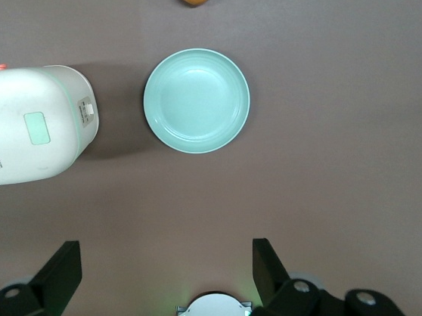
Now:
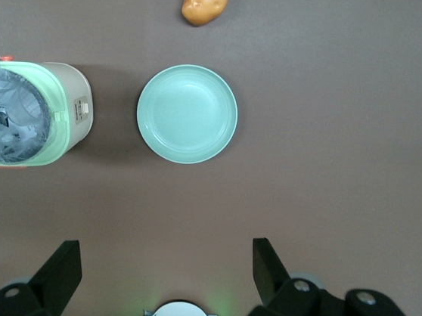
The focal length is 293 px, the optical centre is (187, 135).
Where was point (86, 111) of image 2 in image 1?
[91, 112]
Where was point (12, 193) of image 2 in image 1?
[26, 206]
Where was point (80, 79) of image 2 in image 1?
[80, 79]
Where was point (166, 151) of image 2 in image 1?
[179, 143]
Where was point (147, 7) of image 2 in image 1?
out of view
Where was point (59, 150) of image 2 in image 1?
[70, 155]
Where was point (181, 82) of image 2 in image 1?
[186, 68]
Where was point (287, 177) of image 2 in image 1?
[307, 153]
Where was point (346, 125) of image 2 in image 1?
[364, 90]
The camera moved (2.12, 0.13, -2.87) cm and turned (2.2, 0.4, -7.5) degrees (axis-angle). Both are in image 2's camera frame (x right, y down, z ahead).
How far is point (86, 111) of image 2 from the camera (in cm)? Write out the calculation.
In image 1: (91, 112)
Lens distortion: small
Without the rotation = (91, 112) rotated by (-2.2, -0.4, 7.5) degrees = (92, 111)
Shift in x = 92 - 86 = 6 px, too small to triangulate
Depth by eye ≈ 52.9 cm
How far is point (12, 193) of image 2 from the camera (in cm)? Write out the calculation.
In image 1: (26, 206)
Lens distortion: small
Without the rotation = (26, 206) rotated by (-2.2, -0.4, 7.5) degrees = (13, 196)
Shift in y = 196 - 193 = 3 px, too small to triangulate
Depth by eye ≈ 65.2 cm
